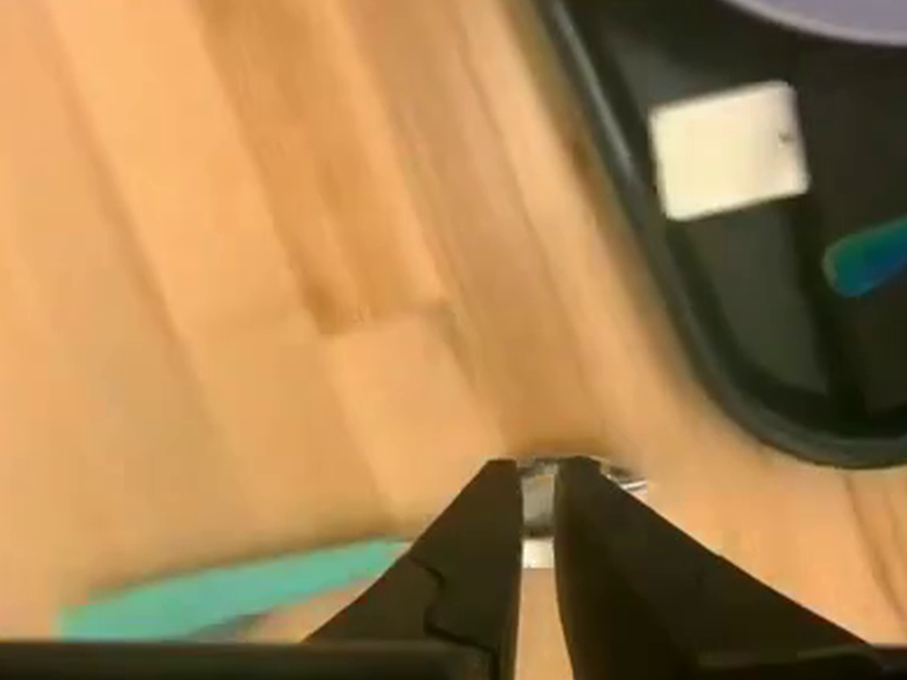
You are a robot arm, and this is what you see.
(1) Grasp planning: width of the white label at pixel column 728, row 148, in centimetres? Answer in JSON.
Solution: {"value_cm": 4.8}
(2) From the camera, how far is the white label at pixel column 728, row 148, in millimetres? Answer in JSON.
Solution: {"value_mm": 240}
